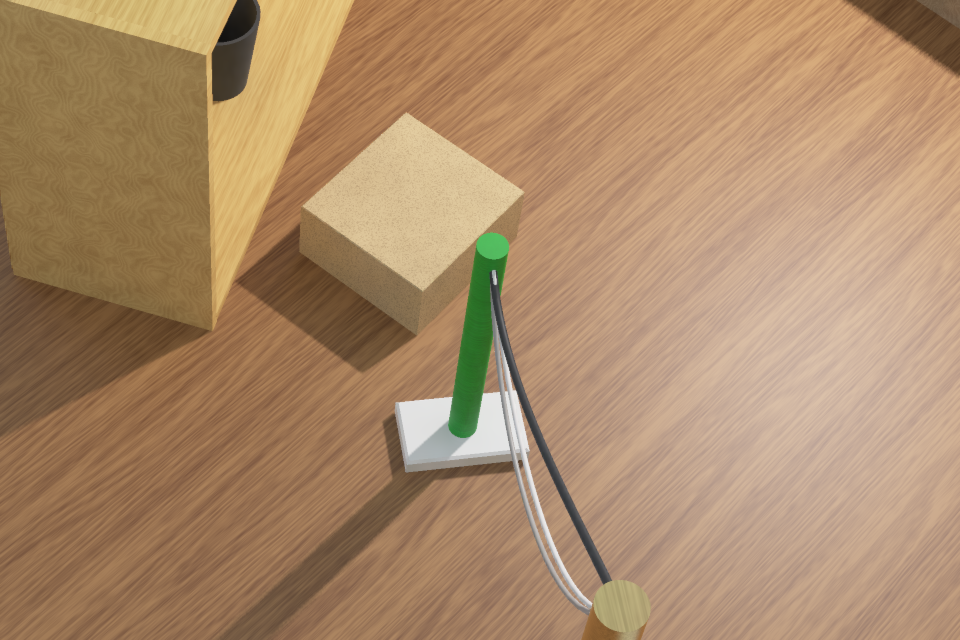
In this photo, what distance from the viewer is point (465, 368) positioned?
4.625 ft

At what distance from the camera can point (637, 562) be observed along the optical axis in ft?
4.78

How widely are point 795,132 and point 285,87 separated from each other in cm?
42.3

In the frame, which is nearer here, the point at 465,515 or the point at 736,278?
the point at 465,515

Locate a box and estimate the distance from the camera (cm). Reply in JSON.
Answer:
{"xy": [408, 221], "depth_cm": 153.4}

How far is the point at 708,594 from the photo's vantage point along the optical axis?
1447mm

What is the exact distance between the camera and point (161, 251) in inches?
57.71

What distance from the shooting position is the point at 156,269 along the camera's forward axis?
148.6cm

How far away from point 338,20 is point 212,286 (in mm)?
324

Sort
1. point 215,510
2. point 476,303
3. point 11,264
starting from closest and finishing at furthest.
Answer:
1. point 476,303
2. point 215,510
3. point 11,264

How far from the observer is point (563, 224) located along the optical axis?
1.62 meters

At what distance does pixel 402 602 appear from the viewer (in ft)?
4.66

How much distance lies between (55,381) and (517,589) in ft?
1.22

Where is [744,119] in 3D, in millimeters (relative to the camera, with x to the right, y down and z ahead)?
(220, -167, 1700)

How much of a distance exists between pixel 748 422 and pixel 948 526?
0.16 metres

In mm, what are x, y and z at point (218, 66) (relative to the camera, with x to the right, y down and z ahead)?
(-205, -198, 1602)

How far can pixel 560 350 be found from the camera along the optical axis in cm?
155.2
